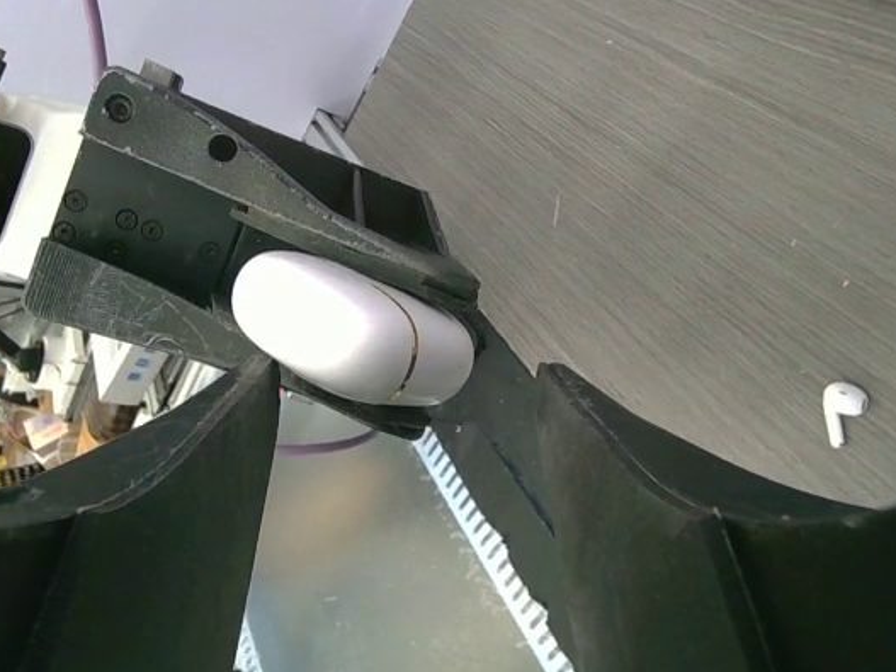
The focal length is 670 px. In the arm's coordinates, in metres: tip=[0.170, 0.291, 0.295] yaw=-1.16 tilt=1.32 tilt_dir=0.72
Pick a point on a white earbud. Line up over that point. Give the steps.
White earbud: at (844, 398)
Spot straight below the gripper: (404, 375)
Offset right in the image ~ 0.006 m
Offset up in the image ~ 0.021 m, after correcting for the viewing angle (in raw pixels, the point is below the landing spot)
Image right, in the arm's axes = (cos(yaw), sin(yaw)) = (cos(-1.16), sin(-1.16)) = (0.399, -0.917)
Image up, in the arm's axes = (-sin(yaw), cos(yaw)) = (0.917, 0.399)
Move = offset right * image right + offset up * image up = 0.006 * (0.399, -0.917) + 0.021 * (0.917, 0.399) = (0.022, 0.003) m
Goal = tip + move = (0.170, 0.291) + (0.022, 0.003) = (0.192, 0.294) m
Length of the move = sqrt(0.022**2 + 0.003**2) = 0.022 m
Lined up to begin with (within 0.02 m)? 0.022 >= 0.02, so no
